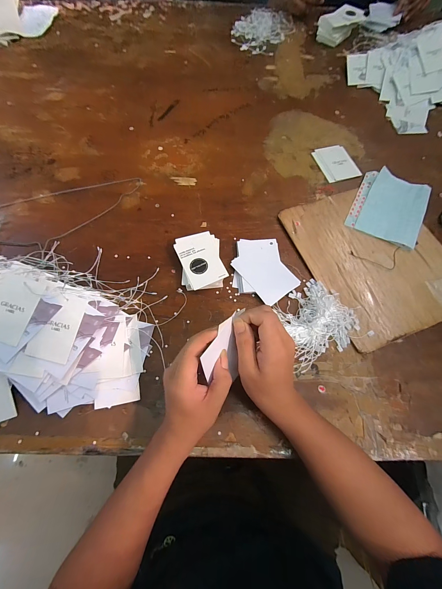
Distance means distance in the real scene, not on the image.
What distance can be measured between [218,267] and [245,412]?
0.22 m

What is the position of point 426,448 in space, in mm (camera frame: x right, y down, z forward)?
(274, 207, 325)

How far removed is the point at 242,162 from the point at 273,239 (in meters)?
0.21

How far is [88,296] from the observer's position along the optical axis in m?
0.35

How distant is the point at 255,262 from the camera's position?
0.42 meters

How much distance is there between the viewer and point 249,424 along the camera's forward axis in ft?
1.09

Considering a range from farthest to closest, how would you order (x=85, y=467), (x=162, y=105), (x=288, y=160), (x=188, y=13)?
(x=85, y=467) → (x=188, y=13) → (x=162, y=105) → (x=288, y=160)

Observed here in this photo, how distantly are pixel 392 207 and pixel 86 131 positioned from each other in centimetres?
67.4

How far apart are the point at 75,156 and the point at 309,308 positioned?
0.57m

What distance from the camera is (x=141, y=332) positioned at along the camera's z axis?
37.1 cm

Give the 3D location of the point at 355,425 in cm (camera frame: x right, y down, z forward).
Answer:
(18.6, 18.2, 33.5)

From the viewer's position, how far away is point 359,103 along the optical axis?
607 millimetres

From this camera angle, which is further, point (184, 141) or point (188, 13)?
point (188, 13)

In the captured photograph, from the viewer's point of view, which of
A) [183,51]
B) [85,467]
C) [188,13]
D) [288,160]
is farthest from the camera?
[85,467]

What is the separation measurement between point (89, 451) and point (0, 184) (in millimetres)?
538

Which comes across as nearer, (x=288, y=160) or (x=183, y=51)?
(x=288, y=160)

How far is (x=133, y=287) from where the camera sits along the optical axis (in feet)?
1.34

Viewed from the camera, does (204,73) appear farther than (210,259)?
Yes

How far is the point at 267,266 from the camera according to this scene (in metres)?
0.42

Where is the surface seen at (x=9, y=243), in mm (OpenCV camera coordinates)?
(-394, -94, 446)

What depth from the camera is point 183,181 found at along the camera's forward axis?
50.7cm

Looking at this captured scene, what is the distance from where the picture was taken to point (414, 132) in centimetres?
57.8

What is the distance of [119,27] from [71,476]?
1467 millimetres
